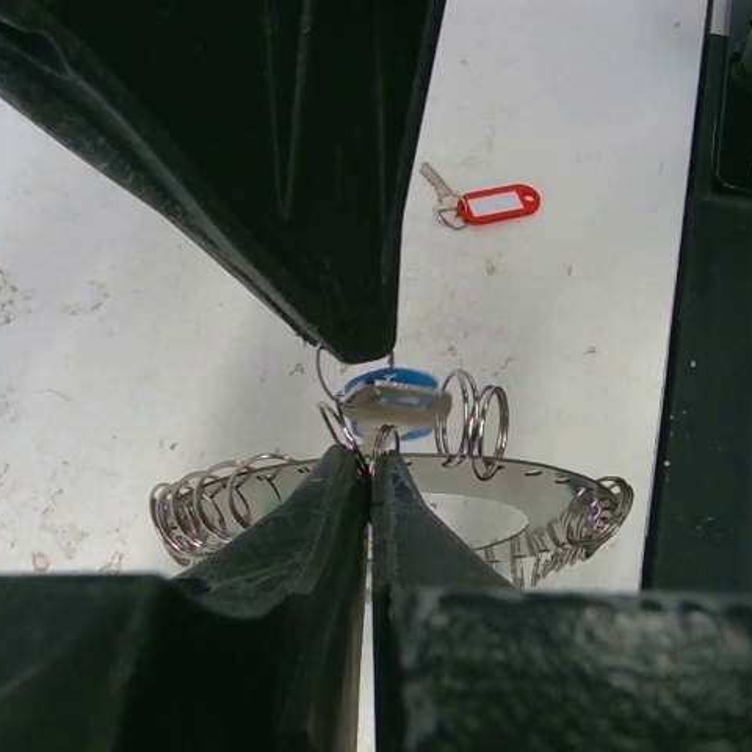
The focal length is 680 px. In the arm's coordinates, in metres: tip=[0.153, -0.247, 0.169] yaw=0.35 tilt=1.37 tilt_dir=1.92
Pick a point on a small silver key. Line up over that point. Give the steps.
Small silver key: at (447, 199)
Where the gripper would land: (380, 599)
Gap right in the image ≈ 0.035 m
Gap up in the image ≈ 0.222 m
Image right, in the arm's axes = (cos(yaw), sin(yaw)) = (cos(0.35), sin(0.35)) = (0.939, 0.343)
Image up, in the arm's axes = (-sin(yaw), cos(yaw)) = (-0.343, 0.939)
Move = gap right × image right + gap up × image up = 0.035 × (0.939, 0.343) + 0.222 × (-0.343, 0.939) = (-0.043, 0.220) m
Target = tip + move = (0.153, -0.247) + (-0.043, 0.220) = (0.110, -0.027) m
Length of the move = √((-0.043)² + 0.220²) = 0.224 m
Already lined up (within 0.02 m)? 0.224 ≥ 0.02, so no
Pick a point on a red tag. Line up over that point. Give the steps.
Red tag: at (508, 202)
Where the gripper would land: (380, 599)
Gap right in the image ≈ 0.070 m
Gap up in the image ≈ 0.218 m
Image right, in the arm's axes = (cos(yaw), sin(yaw)) = (cos(0.35), sin(0.35)) = (0.939, 0.343)
Image up, in the arm's axes = (-sin(yaw), cos(yaw)) = (-0.343, 0.939)
Move = gap right × image right + gap up × image up = 0.070 × (0.939, 0.343) + 0.218 × (-0.343, 0.939) = (-0.009, 0.229) m
Target = tip + move = (0.153, -0.247) + (-0.009, 0.229) = (0.144, -0.018) m
Length of the move = √((-0.009)² + 0.229²) = 0.229 m
Already lined up (within 0.02 m)? 0.229 ≥ 0.02, so no
